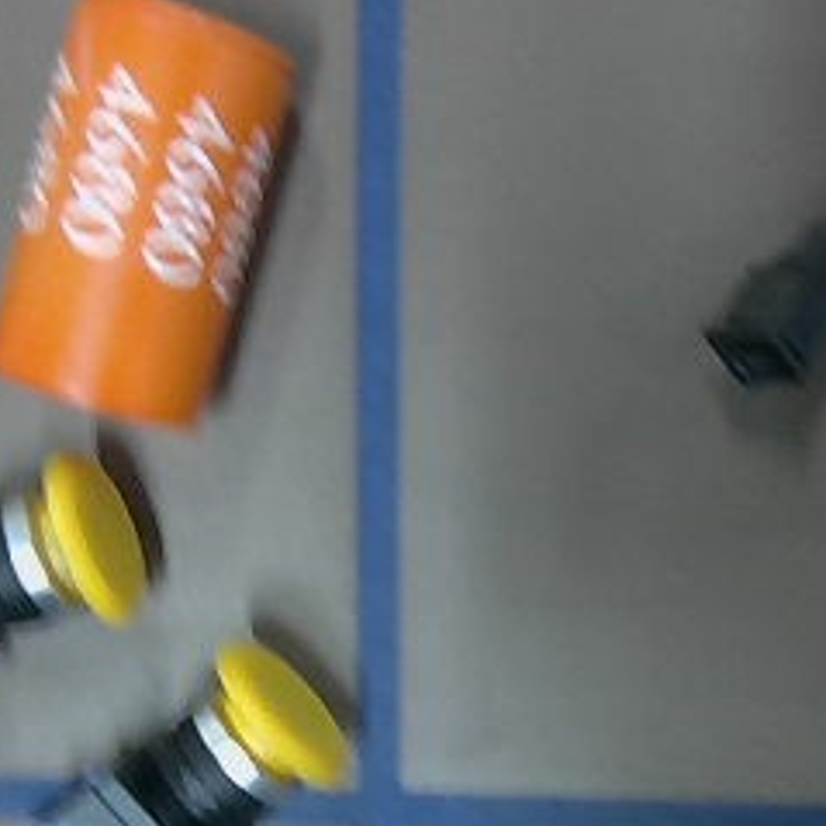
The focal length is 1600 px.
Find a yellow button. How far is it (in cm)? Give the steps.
Pixel: (274, 717)
Opposite edges: (219, 659), (341, 782)
Apparent span = √((341 - 219)² + (782 - 659)²) = 173 px
Physical span ≈ 3.8 cm
Distance = focal length × physical span / apparent span = 1600 × 3.8 / 173 = 35.1 cm
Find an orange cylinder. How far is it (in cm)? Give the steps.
Pixel: (167, 98)
Opposite edges: (87, 405), (194, 11)
Apparent span = √((194 - 87)² + (405 - 11)²) = 408 px
Physical span ≈ 7.9 cm
Distance = focal length × physical span / apparent span = 1600 × 7.9 / 408 = 31.0 cm
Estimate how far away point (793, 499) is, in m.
0.36
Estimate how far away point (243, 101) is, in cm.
32.0
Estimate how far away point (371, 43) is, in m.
0.35
